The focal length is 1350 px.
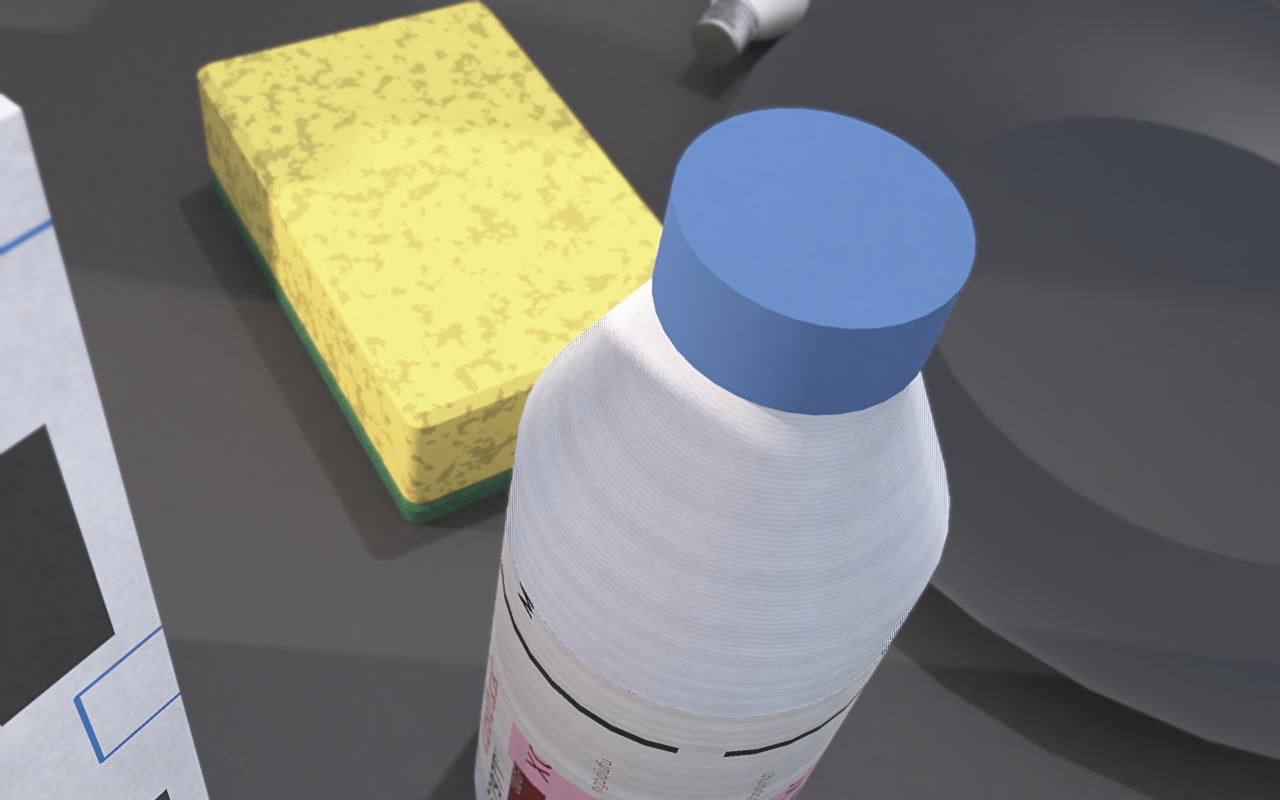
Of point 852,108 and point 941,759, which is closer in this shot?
point 941,759

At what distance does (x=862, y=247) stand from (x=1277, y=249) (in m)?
0.263

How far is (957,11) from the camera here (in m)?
0.374

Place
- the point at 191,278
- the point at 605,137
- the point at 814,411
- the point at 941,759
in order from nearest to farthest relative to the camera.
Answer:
the point at 814,411 → the point at 941,759 → the point at 191,278 → the point at 605,137

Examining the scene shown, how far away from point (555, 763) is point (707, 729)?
0.104 feet

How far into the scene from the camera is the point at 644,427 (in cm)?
14.1

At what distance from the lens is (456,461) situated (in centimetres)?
25.3

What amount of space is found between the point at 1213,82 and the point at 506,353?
241 mm

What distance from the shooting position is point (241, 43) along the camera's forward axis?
343 millimetres

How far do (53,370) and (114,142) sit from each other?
9.54 inches

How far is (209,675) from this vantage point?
239 mm

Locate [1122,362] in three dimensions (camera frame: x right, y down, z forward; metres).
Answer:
(0.113, -0.009, 0.314)

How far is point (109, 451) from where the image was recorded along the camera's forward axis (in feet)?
0.347

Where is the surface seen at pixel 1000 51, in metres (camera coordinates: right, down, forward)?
(0.099, -0.096, 0.371)

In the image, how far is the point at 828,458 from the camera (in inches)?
5.40

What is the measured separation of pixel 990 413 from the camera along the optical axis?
0.979ft
